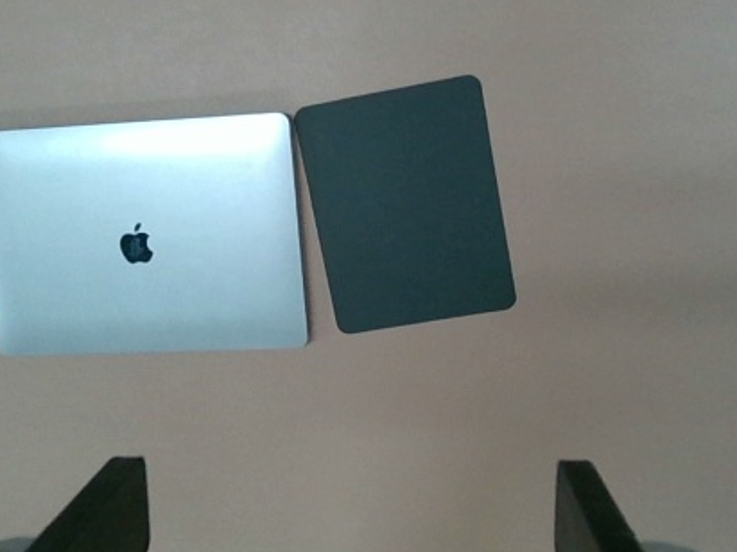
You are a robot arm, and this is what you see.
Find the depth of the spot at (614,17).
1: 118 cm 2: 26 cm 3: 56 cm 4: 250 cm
3: 56 cm
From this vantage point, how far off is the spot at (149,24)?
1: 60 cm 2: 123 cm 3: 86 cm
1: 60 cm
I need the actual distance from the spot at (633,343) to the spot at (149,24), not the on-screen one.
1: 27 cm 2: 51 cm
2: 51 cm
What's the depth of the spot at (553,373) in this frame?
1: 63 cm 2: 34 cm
1: 63 cm
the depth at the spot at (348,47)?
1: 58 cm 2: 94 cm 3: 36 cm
1: 58 cm
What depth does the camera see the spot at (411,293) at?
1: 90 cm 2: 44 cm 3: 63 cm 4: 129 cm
3: 63 cm
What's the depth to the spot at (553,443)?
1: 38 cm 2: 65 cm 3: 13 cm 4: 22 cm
2: 65 cm
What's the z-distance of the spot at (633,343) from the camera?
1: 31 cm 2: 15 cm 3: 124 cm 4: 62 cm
4: 62 cm
